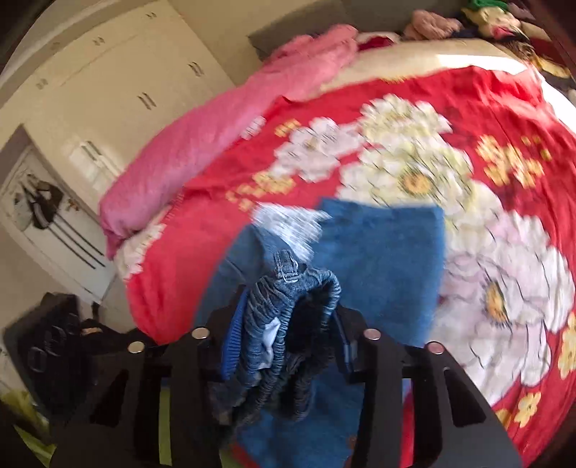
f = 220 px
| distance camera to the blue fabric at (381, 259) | 6.0 in |
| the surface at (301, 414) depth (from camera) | 4.3 in |
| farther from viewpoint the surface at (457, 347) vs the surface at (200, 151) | the surface at (200, 151) |
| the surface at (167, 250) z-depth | 15.0 in |
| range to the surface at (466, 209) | 5.6 in |
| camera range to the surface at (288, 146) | 14.4 in |
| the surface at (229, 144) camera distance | 24.0 in |
